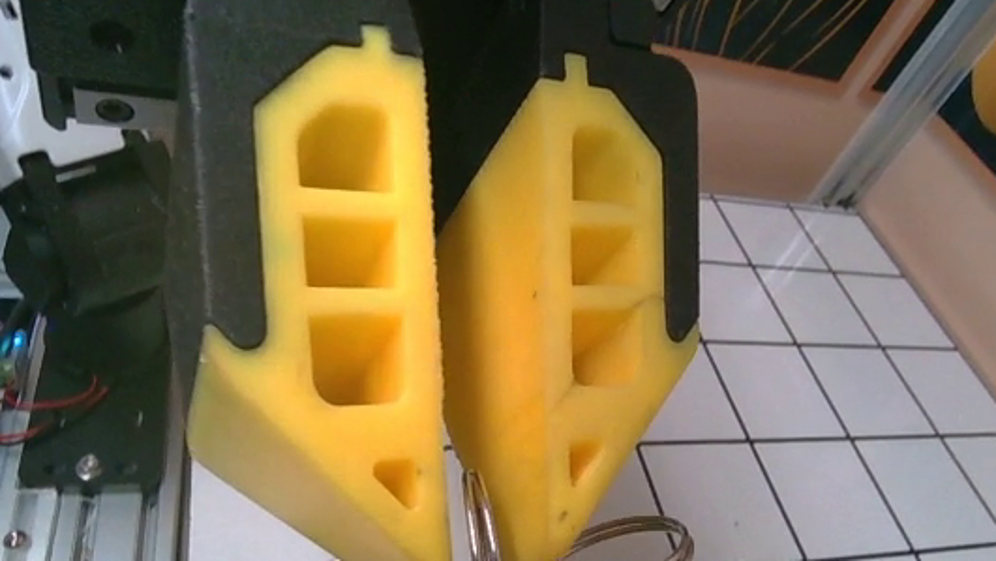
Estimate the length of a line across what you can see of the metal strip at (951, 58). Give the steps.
Actual size ≈ 5.4 cm
Opposite edges: (928, 39), (967, 71)
Apparent size = √((967 − 928)² + (71 − 39)²) = 50 px
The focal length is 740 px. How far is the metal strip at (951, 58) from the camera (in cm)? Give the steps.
Distance = focal length × actual size / apparent size = 740 × 5.4 / 50 = 79.9 cm
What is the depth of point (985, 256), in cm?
74.9
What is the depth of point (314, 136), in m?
0.084
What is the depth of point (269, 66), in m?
0.080
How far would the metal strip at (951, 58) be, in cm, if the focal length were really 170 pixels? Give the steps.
Distance = focal length × actual size / apparent size = 170 × 5.4 / 50 = 18.4 cm
